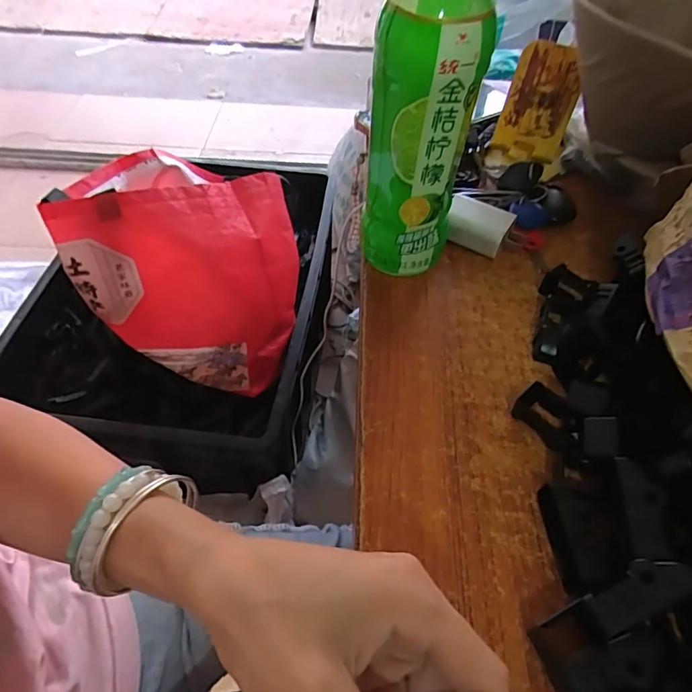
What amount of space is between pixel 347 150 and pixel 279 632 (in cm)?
113.9

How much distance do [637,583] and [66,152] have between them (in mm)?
1753

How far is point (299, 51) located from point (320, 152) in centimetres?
89.1

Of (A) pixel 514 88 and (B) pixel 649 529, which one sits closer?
(B) pixel 649 529

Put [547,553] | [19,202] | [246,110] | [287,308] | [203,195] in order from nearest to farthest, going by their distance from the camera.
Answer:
[547,553] → [203,195] → [287,308] → [19,202] → [246,110]

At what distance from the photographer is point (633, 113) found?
0.363 m

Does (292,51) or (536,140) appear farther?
(292,51)

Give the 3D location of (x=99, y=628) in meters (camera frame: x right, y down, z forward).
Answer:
(-0.156, 0.179, 0.313)

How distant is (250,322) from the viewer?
64.3 centimetres

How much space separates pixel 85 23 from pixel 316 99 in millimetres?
1182

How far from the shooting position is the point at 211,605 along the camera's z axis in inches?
6.55

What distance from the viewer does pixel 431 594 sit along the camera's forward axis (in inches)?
6.32

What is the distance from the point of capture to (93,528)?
0.212 metres

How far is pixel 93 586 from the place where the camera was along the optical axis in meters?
0.219

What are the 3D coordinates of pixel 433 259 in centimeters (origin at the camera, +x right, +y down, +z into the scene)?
(6.5, -6.4, 36.4)

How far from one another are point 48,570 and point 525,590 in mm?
301

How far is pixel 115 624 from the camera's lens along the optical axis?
0.318m

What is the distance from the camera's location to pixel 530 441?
293 millimetres

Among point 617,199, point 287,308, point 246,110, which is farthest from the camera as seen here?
point 246,110

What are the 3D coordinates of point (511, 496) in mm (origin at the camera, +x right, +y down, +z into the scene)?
(92, 83, 273)

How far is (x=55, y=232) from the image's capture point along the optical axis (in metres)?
0.511

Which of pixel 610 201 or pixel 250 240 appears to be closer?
pixel 610 201

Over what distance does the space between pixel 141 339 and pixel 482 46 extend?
52.3 cm
